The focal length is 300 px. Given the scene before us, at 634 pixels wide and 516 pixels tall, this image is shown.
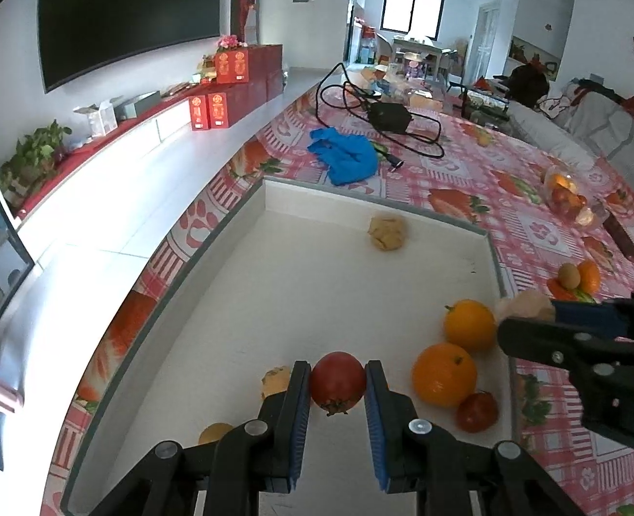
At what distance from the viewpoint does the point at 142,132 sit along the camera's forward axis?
148.0 cm

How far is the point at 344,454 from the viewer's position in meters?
0.129

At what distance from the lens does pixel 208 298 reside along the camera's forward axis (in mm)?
201

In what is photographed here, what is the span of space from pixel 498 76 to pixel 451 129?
8.875ft

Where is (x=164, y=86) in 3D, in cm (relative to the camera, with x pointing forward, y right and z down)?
(183.2, -118.9, -136.8)

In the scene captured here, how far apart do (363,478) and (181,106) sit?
89.85 inches

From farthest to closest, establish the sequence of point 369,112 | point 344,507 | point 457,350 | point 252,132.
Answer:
point 252,132 → point 369,112 → point 457,350 → point 344,507

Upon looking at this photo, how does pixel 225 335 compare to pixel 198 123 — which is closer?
pixel 225 335

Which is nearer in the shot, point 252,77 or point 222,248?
point 222,248

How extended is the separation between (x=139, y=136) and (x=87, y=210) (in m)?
0.551

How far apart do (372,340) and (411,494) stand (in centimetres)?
9.9

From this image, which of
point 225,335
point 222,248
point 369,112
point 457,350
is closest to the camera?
point 457,350

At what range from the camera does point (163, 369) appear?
159 mm

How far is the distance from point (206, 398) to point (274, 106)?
2730mm

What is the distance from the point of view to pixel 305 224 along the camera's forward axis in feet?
0.871

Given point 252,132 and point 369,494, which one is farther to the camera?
point 252,132

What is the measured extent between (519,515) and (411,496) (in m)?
0.106

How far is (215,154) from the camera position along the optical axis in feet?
5.487

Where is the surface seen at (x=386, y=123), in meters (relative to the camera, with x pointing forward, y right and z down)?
(0.464, 0.114, -0.233)

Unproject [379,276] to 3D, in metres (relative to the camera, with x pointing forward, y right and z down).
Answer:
(0.224, 0.048, 0.014)

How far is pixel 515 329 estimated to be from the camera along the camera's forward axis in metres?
0.110

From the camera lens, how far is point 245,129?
6.488 ft

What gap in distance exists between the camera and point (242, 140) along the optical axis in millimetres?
1829
